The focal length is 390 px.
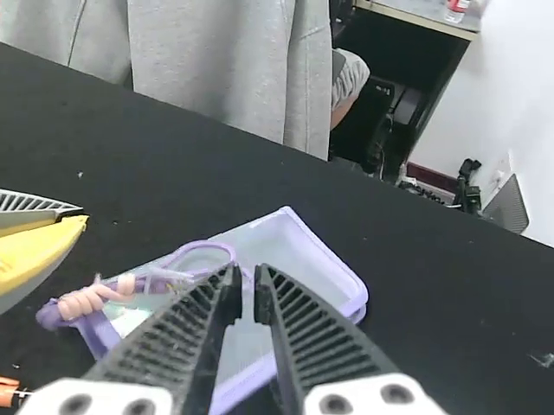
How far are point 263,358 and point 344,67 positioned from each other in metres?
0.93

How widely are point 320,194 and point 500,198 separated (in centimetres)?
96.4

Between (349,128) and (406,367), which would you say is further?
(349,128)

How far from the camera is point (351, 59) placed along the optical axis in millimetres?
1109

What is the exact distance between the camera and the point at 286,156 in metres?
0.46

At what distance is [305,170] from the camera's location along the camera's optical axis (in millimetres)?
450

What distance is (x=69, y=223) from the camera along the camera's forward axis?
0.21 m

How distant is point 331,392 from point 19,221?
0.19m

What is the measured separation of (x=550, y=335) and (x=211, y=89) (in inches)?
23.83

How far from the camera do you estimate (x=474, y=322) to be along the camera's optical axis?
33.7 centimetres

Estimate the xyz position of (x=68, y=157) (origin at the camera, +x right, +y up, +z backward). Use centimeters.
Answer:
(-21.1, 4.6, -41.0)

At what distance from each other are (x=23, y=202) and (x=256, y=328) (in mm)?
181

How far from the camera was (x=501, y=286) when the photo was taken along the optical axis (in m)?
0.37

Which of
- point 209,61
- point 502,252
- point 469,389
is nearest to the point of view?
point 469,389

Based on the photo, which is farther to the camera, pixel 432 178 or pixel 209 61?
pixel 432 178

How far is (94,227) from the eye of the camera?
1.149 ft

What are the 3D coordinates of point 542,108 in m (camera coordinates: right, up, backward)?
(0.754, 0.260, -1.097)

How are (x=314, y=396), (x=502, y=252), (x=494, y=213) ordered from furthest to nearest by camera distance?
(x=494, y=213) → (x=502, y=252) → (x=314, y=396)

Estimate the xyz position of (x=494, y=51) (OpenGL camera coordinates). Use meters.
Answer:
(0.731, 0.494, -1.294)

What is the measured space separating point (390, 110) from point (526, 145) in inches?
20.81

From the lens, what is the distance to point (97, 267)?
1.058 ft

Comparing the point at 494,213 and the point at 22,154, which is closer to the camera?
the point at 22,154

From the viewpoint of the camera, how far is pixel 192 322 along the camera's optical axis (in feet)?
0.32
